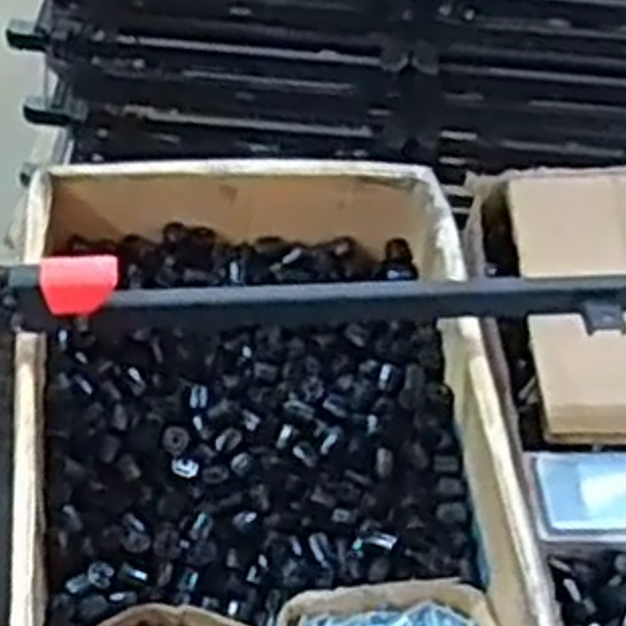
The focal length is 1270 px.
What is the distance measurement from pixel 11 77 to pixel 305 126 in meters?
0.908

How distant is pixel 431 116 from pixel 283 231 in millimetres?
754

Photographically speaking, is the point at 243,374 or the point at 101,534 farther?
the point at 243,374

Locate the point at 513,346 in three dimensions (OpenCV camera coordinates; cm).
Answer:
(16.7, 2.9, 109.0)

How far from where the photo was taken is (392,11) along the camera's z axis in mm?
1734

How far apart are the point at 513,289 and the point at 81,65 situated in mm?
980

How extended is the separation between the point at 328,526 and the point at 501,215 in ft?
1.134

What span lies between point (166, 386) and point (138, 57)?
0.873 m

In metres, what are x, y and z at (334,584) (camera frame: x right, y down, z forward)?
(0.016, 0.202, 0.940)

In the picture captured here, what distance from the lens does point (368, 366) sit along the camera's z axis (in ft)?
3.485

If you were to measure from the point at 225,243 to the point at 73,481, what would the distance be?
0.895 feet

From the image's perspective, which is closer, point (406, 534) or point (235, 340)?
point (406, 534)

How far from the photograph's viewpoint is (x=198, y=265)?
111.9cm

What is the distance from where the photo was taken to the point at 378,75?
1814 mm

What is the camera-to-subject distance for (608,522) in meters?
1.026

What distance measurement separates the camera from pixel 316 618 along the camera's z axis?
0.925 m

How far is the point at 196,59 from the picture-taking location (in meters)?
1.801

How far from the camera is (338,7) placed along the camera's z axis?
174.1 centimetres

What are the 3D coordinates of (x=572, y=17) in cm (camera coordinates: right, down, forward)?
(33.3, -38.3, 172.4)

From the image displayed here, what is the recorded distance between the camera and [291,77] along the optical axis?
71.96 inches
